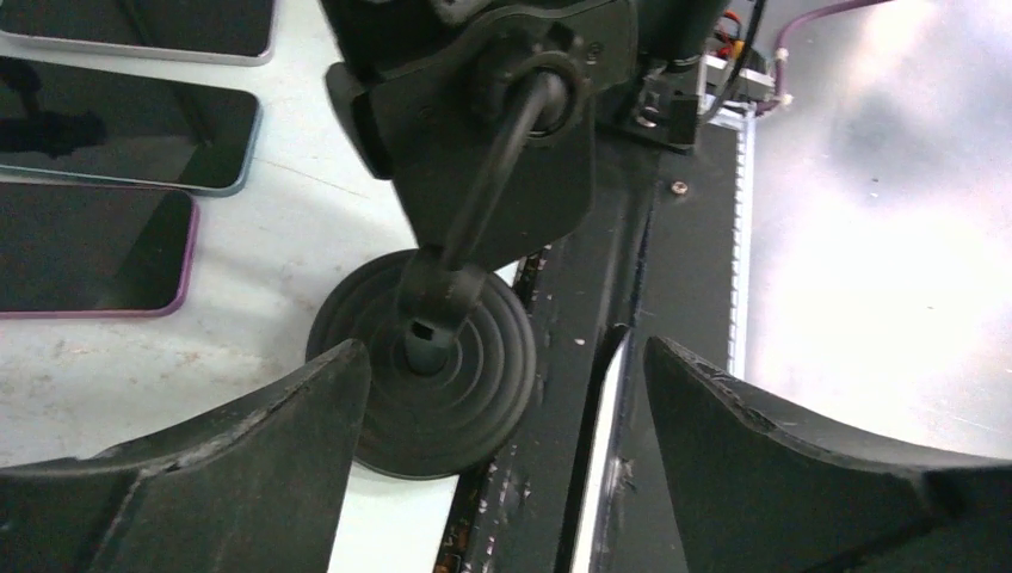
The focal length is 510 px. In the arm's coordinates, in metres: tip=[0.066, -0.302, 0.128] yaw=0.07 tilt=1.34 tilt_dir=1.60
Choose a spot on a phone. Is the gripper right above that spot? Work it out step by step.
Phone: pixel (96, 241)
Going straight down, the gripper lands at: (465, 419)
Gap right in the picture ≈ -0.188 m
Gap up in the picture ≈ 0.081 m
Picture right, in the arm's axes = (cos(yaw), sin(yaw)) = (cos(0.07), sin(0.07)) = (0.998, 0.070)
Picture up, in the arm's axes = (-sin(yaw), cos(yaw)) = (-0.070, 0.998)
Move = gap right · picture right + gap up · picture up = -0.188 · (0.998, 0.070) + 0.081 · (-0.070, 0.998) = (-0.193, 0.068) m
Target = tip + move = (0.066, -0.302) + (-0.193, 0.068) = (-0.127, -0.234) m
Distance to move = √((-0.193)² + 0.068²) = 0.205 m
Lined up (within 0.02 m)? 0.205 ≥ 0.02, so no
